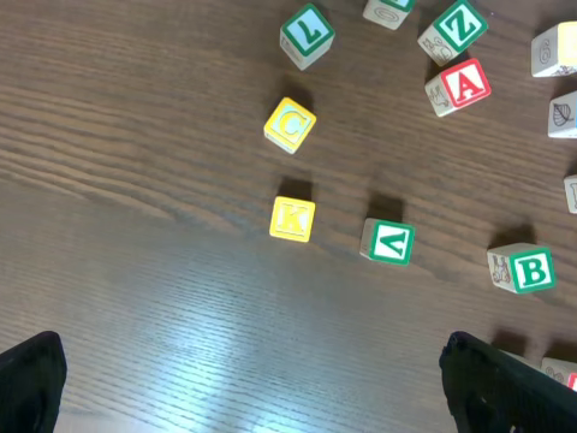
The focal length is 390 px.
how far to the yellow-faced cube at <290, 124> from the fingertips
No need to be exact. 223mm
